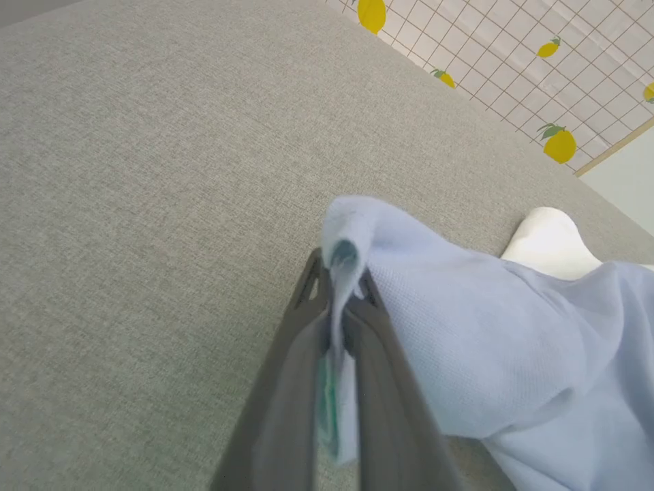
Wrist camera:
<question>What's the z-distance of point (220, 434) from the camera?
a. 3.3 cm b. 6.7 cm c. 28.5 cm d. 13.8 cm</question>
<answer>d</answer>
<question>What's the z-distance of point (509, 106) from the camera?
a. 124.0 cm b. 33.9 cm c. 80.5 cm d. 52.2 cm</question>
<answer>c</answer>
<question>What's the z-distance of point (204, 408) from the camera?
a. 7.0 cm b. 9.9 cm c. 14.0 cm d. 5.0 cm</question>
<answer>c</answer>
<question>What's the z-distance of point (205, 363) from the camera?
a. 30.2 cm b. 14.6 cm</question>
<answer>b</answer>
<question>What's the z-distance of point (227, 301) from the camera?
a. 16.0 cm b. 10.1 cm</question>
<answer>a</answer>
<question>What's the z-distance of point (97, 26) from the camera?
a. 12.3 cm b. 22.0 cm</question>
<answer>b</answer>
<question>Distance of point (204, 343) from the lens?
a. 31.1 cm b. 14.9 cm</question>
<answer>b</answer>
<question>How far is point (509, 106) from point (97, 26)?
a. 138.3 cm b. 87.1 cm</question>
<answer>b</answer>
